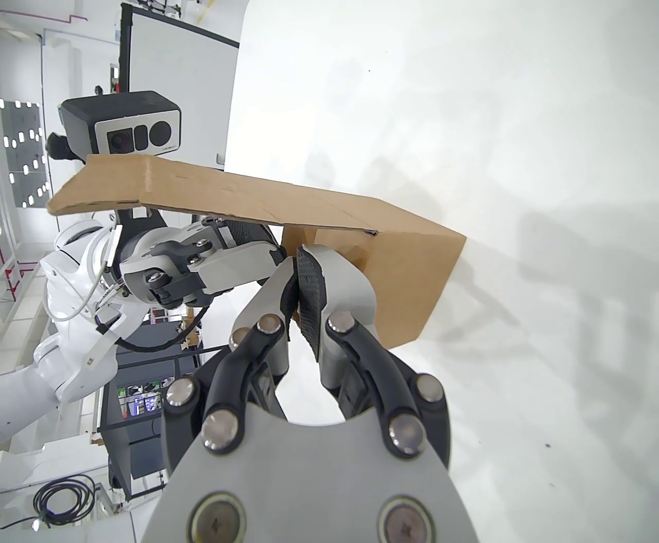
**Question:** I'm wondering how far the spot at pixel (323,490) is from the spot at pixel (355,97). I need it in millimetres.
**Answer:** 268 mm

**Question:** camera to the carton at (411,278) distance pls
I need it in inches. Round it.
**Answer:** 5 in

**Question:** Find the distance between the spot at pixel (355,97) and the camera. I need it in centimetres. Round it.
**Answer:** 22 cm

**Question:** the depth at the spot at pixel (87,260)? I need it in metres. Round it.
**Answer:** 0.21 m

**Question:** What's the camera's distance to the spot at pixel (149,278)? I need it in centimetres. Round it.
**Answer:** 15 cm

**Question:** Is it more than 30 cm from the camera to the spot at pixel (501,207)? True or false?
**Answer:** false

